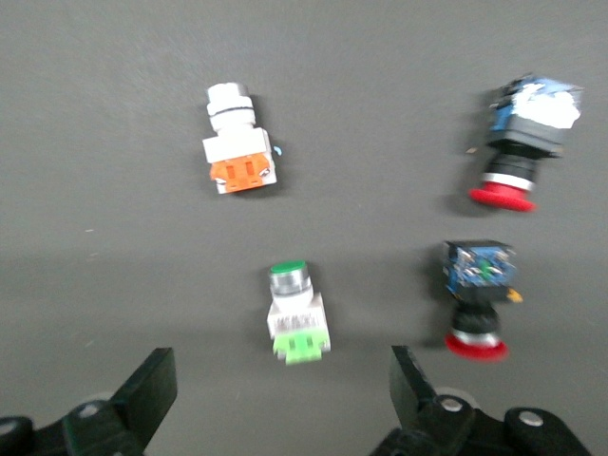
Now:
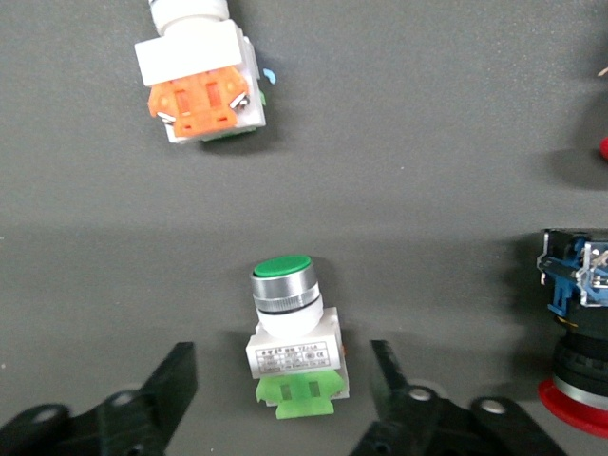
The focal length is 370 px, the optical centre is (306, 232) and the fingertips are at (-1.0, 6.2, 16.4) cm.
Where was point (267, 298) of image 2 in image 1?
[279, 285]
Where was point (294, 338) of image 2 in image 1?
[297, 311]
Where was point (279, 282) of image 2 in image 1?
[287, 276]
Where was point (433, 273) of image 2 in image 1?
[379, 269]
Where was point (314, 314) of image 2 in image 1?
[308, 296]
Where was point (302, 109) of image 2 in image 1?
[298, 170]
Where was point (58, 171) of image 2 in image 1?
[137, 209]
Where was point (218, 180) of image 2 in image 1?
[244, 215]
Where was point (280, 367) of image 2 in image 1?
[288, 329]
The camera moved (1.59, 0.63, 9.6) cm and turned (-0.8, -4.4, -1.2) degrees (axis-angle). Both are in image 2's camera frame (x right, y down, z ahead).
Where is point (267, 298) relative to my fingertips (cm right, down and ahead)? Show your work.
Match in image 1: (279, 285)
Lens distortion: small
Without the rotation = (279, 285) rotated by (0.8, 4.4, 1.2) degrees = (306, 279)
Shift in x = 306 - 267 = 39 px
Pixels from centre = 306 - 306 = 0 px
Depth = (focal length · move right - pixels from centre · move ahead) / shift = (370 · 1.59 - 0 · 9.6) / 39 = (588.3 - 0) / 39 = 588.3 / 39 = 15.1 cm
Right of the camera = (x - centre x) · depth / focal length = (267 - 306) · 15.1 / 370 = -1.6 cm
Down from the camera = (y - centre y) · depth / focal length = (298 - 232) · 15.1 / 370 = 2.7 cm
From the fingertips = (right, down, depth) - fingertips = (-1.6, 2.7, 15.1) - (-1.0, 6.2, 16.4) = (-0.6, -3.5, -1.3) cm
Would closing now pinch that exact spot? no
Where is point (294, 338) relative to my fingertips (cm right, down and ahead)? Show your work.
Match in image 1: (297, 311)
Lens distortion: small
Without the rotation = (297, 311) rotated by (0.8, 4.4, 1.2) degrees = (324, 306)
Shift in y = 306 - 338 = -32 px
Pixels from centre = 306 - 232 = 74 px
Depth = (focal length · move down - pixels from centre · move ahead) / shift = (370 · 0.63 - 74 · 9.6) / (-32) = (233.1 - 710.4) / (-32) = -477.3 / (-32) = 14.9 cm
Right of the camera = (x - centre x) · depth / focal length = (294 - 306) · 14.9 / 370 = -0.5 cm
Down from the camera = (y - centre y) · depth / focal length = (338 - 232) · 14.9 / 370 = 4.3 cm
From the fingertips = (right, down, depth) - fingertips = (-0.5, 4.3, 14.9) - (-1.0, 6.2, 16.4) = (0.5, -1.9, -1.5) cm
Would closing now pinch that exact spot? no
